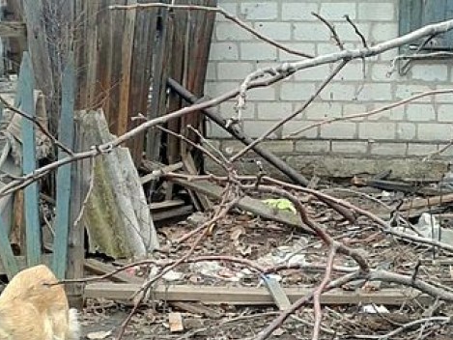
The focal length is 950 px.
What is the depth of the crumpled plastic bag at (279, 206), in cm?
1015.6
